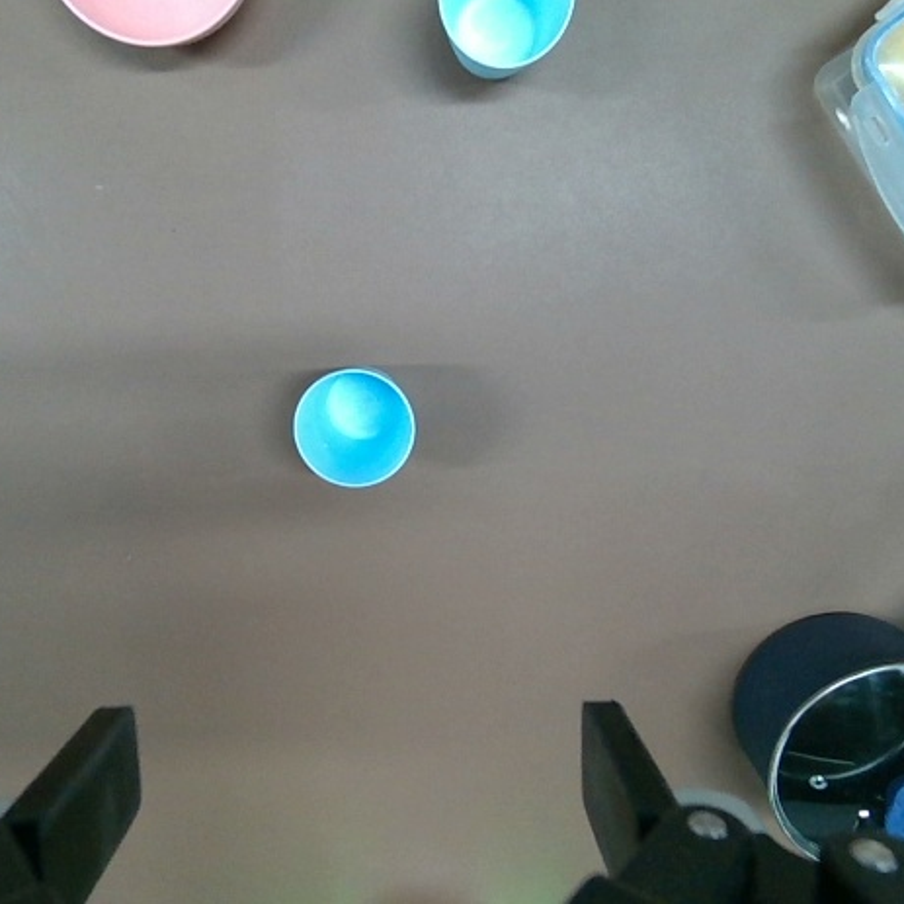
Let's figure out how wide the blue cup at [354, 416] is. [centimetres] About 8.3 centimetres
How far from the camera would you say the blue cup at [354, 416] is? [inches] About 21.8 inches
